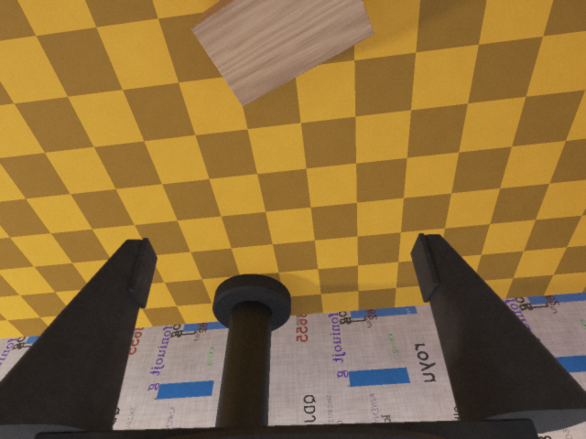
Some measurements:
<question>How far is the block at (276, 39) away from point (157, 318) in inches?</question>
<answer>The actual distance between the block at (276, 39) and point (157, 318) is close to 14.7 in.</answer>
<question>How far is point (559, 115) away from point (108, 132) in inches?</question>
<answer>The actual distance between point (559, 115) and point (108, 132) is close to 14.2 in.</answer>
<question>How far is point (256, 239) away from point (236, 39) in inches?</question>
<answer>The actual distance between point (256, 239) and point (236, 39) is close to 8.1 in.</answer>
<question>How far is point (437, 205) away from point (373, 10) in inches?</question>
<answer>The actual distance between point (437, 205) and point (373, 10) is close to 7.3 in.</answer>
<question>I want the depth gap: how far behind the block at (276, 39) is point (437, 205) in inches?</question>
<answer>Point (437, 205) is farther from the camera than the block at (276, 39) by 5.5 in.</answer>
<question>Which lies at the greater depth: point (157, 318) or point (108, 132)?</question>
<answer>Between point (157, 318) and point (108, 132), the greater distance from the camera belongs to point (157, 318).</answer>
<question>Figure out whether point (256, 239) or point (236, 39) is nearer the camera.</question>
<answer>From the camera's viewpoint, the closer of point (236, 39) and point (256, 239) is point (236, 39).</answer>
